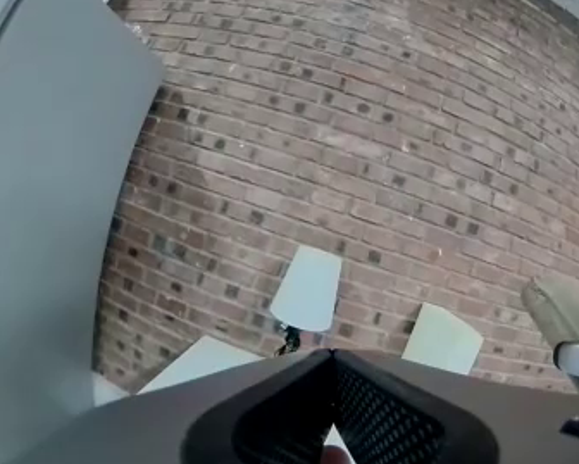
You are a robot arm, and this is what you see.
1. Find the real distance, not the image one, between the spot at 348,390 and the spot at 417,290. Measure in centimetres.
72.7 cm
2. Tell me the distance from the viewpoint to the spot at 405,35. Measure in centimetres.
68.8 cm
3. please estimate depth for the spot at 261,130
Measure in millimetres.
769 mm
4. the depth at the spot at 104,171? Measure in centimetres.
67.5 cm
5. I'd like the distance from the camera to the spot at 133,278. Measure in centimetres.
84.9 cm
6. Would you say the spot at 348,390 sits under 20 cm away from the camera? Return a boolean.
true
